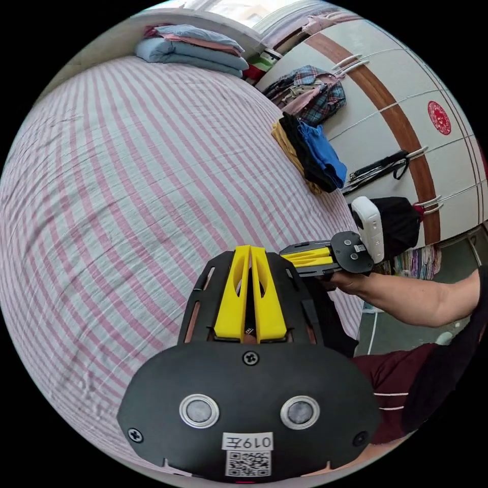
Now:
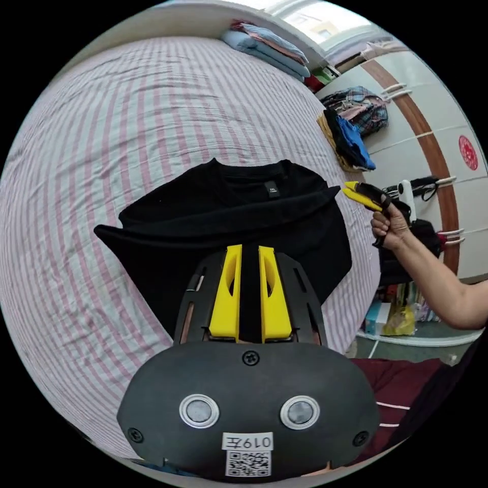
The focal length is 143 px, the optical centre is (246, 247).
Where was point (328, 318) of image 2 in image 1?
hidden
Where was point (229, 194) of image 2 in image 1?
hidden
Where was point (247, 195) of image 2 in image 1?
hidden
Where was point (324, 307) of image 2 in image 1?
hidden
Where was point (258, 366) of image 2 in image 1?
on the gripper
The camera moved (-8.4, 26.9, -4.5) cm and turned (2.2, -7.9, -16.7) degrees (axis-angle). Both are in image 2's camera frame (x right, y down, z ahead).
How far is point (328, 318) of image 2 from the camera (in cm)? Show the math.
In image 1: hidden, so can't triangulate
Estimated depth ≈ 34.9 cm
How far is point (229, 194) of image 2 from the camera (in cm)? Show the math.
In image 1: hidden, so can't triangulate
Estimated depth ≈ 22.9 cm
